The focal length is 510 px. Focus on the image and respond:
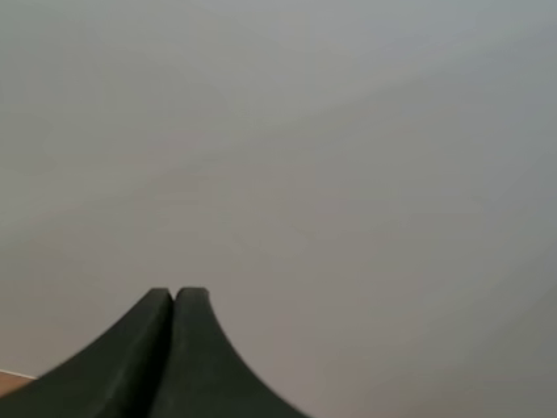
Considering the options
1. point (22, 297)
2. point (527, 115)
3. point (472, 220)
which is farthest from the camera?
point (22, 297)

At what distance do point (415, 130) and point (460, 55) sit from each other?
0.063 m

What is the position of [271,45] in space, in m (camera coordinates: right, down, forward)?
(-0.005, -0.120, 0.366)

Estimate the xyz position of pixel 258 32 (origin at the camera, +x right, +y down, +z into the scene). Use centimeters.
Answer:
(-1.5, -12.8, 36.2)

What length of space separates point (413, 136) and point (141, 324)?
345 millimetres

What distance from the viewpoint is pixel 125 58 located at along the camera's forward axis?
0.369 meters

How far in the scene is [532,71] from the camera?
38.2 cm

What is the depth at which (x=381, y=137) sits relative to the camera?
40.4cm

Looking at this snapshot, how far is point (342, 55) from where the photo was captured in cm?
37.2

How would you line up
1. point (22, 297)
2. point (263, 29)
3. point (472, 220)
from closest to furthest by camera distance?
point (263, 29) → point (472, 220) → point (22, 297)

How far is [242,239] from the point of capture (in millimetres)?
450

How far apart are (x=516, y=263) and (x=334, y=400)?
8.98 inches

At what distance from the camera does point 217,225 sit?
0.442 m

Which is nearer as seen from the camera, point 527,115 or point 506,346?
point 527,115

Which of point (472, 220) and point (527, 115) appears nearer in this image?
point (527, 115)

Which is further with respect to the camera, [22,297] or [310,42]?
[22,297]

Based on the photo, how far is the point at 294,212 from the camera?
437mm

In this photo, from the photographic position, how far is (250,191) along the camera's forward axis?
1.397 feet

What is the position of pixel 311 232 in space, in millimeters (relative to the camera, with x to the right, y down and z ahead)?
(28, 19, 447)

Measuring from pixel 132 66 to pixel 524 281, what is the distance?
1.263 ft

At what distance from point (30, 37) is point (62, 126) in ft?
0.239

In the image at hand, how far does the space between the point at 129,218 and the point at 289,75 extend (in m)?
0.186

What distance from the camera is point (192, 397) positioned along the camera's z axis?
0.216 feet
